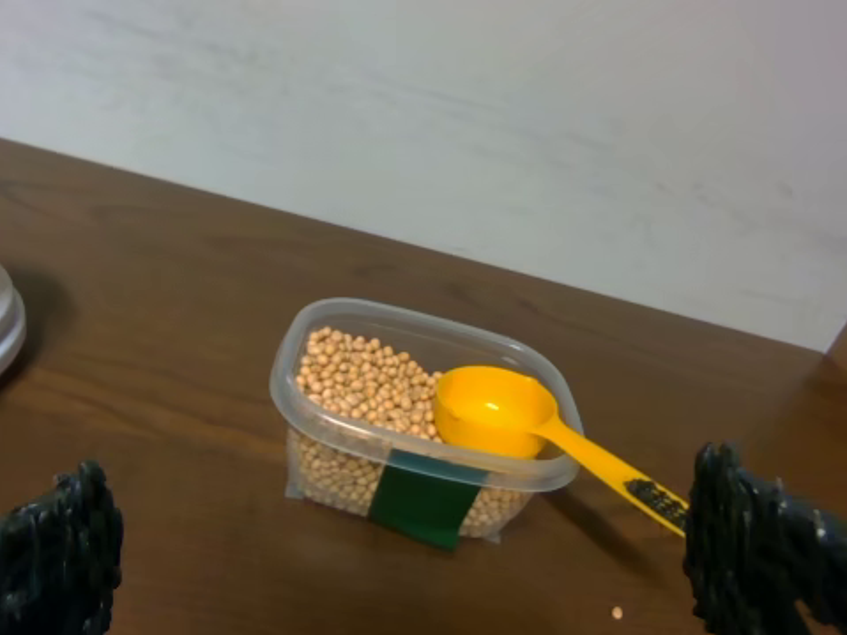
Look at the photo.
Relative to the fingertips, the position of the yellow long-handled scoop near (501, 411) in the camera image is higher.
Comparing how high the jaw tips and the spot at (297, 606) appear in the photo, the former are higher.
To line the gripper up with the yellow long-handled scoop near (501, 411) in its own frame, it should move 5.9 centimetres to the right and 10.7 centimetres down.
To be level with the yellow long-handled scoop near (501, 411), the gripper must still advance 19.3 centimetres.
